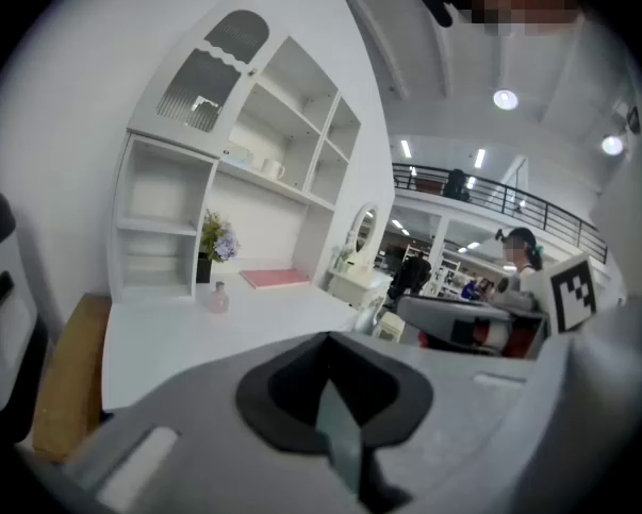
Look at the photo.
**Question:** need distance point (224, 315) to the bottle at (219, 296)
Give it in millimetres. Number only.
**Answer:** 74

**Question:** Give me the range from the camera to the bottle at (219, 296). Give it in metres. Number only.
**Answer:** 0.498

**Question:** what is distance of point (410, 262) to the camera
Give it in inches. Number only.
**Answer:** 88.3

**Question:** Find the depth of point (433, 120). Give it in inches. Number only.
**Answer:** 84.8

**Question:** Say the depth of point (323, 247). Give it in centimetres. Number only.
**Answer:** 102.2

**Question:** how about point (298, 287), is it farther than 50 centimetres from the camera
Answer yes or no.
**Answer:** Yes

